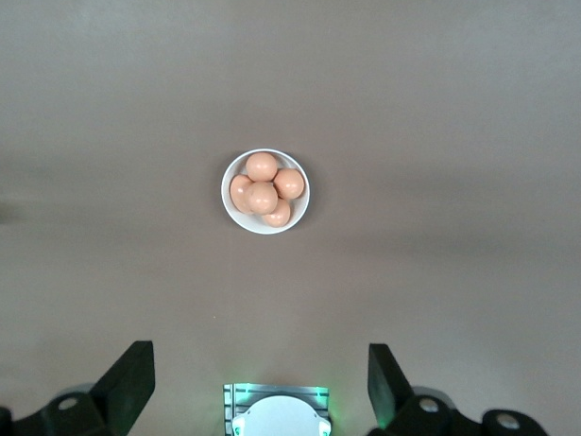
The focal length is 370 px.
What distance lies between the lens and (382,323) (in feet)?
2.033

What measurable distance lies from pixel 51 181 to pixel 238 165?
0.952 ft

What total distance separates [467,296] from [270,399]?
1.273ft

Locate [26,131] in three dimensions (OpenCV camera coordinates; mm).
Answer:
(-377, -123, 516)

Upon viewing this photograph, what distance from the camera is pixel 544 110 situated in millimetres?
493

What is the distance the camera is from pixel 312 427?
0.648m

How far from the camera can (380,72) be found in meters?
0.480

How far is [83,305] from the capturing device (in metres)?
0.616

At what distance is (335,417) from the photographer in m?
0.699

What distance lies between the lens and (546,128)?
0.502 meters

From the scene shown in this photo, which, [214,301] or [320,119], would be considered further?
[214,301]

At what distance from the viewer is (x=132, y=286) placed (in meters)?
0.602

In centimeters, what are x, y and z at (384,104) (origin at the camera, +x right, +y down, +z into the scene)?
(12.8, -15.4, 49.5)

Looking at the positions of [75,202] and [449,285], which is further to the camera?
[449,285]

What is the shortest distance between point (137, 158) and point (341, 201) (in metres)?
0.304

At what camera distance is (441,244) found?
0.566m

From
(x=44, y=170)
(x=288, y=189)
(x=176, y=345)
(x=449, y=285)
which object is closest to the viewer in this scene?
(x=288, y=189)

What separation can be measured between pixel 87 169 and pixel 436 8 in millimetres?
524

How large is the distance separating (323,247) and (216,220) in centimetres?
17.0

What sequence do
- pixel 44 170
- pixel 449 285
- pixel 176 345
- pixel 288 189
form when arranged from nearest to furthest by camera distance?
pixel 288 189, pixel 44 170, pixel 449 285, pixel 176 345

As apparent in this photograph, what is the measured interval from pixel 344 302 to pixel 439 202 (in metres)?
0.218

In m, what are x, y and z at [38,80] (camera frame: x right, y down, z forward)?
(-0.343, -0.187, 0.491)

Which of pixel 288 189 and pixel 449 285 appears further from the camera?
pixel 449 285
